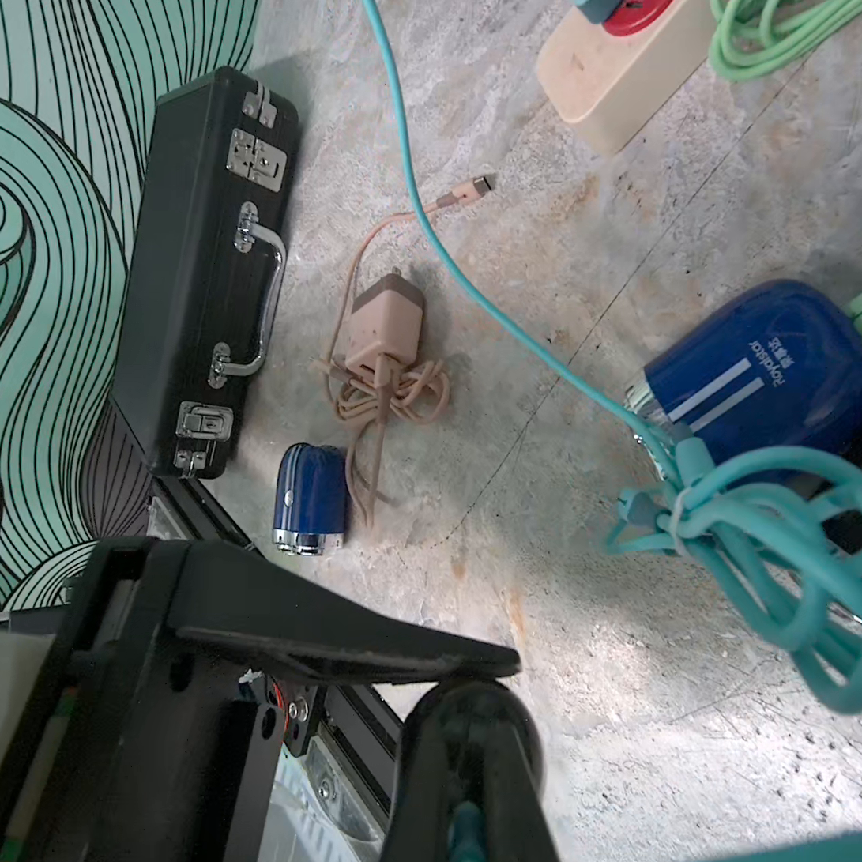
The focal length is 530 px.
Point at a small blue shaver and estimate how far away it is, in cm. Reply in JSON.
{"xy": [307, 494], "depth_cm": 34.3}
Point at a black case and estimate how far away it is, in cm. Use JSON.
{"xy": [215, 269], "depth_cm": 41.6}
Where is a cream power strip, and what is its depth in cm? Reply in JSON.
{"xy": [615, 72], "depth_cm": 20.7}
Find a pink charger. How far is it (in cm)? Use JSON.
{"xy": [386, 327], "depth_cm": 29.6}
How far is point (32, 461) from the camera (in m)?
0.552
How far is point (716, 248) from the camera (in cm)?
20.2
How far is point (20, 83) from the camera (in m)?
0.460
